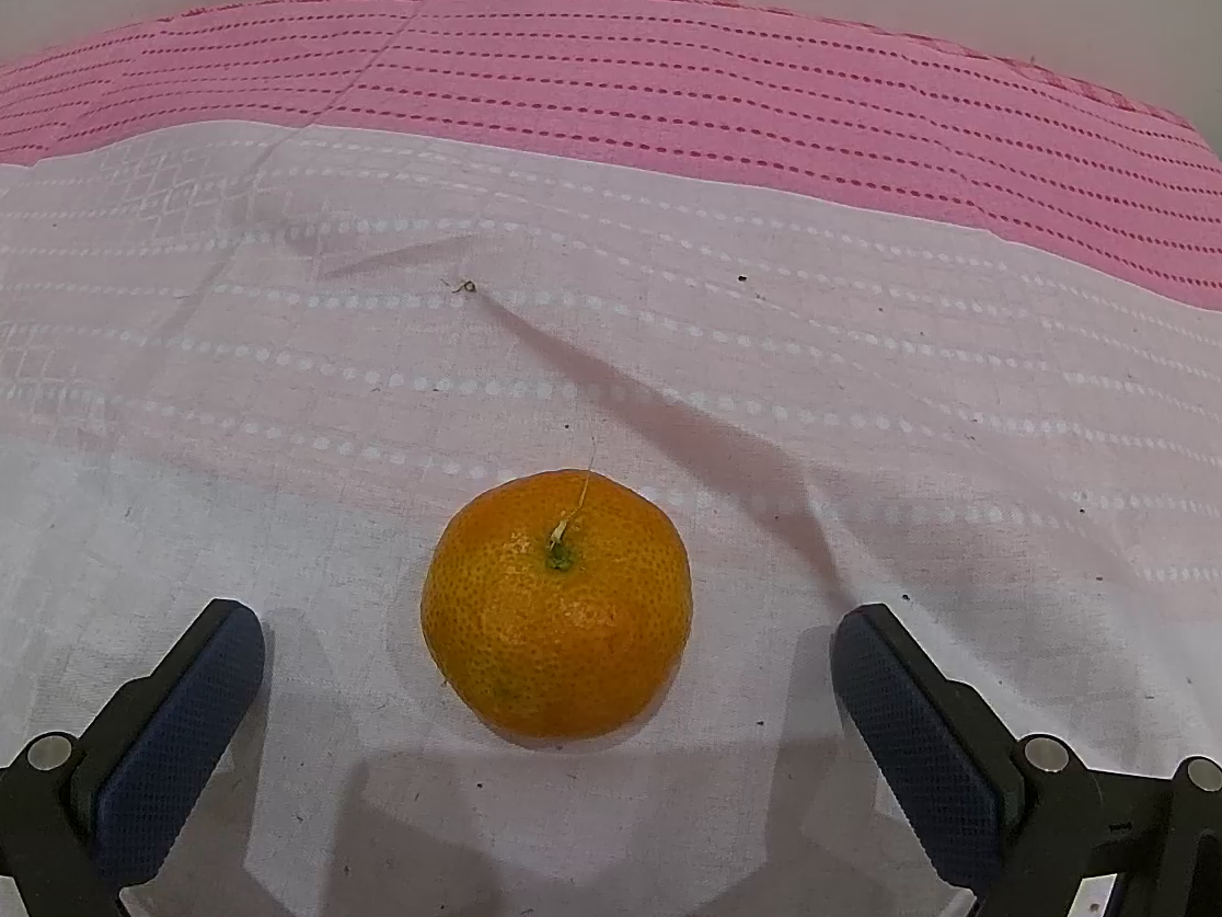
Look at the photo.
Determine the physical width of the orange. Tell me briefly. Answer: 4.1 centimeters or so.
what is distance of the orange to the camera
Tell me briefly. Answer: That's 9.0 centimeters.
